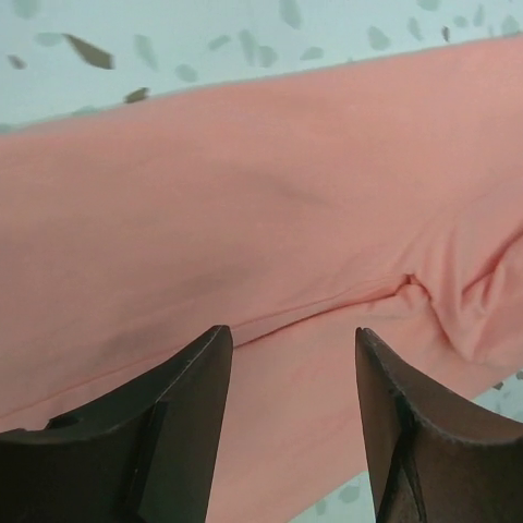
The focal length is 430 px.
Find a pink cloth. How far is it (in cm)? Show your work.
Position in the image: (440, 201)
Endpoints: (282, 77), (354, 473)
Apparent size = √((354 - 282)² + (473 - 77)²) = 402 px
Physical size ≈ 22.5 cm
Distance from the camera = focal length · physical size / apparent size = 430 · 22.5 / 402 = 24.1 cm
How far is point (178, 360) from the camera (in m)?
0.108
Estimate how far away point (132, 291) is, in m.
0.183
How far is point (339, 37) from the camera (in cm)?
21.8
